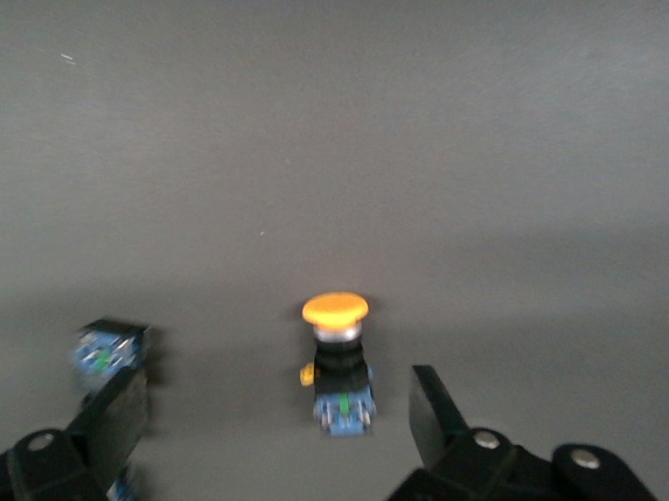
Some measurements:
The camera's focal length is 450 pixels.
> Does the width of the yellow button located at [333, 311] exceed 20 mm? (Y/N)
Y
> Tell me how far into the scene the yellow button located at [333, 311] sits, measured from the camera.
262 mm
